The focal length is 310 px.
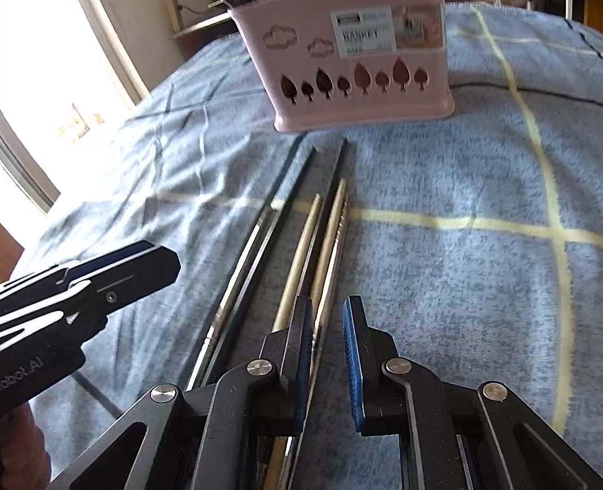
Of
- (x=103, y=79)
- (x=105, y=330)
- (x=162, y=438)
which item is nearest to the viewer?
(x=162, y=438)

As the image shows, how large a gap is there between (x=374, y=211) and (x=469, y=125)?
0.099m

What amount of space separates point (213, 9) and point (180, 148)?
4.571 feet

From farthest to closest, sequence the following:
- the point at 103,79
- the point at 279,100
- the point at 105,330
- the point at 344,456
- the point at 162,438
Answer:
the point at 103,79, the point at 279,100, the point at 105,330, the point at 344,456, the point at 162,438

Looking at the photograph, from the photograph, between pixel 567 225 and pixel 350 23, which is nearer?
pixel 567 225

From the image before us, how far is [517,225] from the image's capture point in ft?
0.424

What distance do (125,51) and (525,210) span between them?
1542 millimetres

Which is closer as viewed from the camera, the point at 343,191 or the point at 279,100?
the point at 343,191

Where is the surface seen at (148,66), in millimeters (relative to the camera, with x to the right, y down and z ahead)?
(-743, -822, 1177)

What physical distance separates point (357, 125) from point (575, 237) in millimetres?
165

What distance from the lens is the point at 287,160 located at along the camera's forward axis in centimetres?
21.4

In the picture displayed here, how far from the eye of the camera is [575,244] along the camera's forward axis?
0.362 feet

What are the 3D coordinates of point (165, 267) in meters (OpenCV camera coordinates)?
(-0.066, 0.011, 0.141)

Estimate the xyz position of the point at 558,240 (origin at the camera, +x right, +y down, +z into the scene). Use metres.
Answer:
(0.125, 0.000, 0.116)

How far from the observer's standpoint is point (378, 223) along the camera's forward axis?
0.527ft

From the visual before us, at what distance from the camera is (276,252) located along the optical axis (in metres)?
0.170

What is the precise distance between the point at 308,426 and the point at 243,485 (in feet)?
0.241

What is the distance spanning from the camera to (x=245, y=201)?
0.203 m

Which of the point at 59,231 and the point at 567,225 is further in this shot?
the point at 59,231

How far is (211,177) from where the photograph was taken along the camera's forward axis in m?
0.230

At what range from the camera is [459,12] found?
329 mm

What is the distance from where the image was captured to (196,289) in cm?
17.3

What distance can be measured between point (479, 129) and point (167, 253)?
204 millimetres
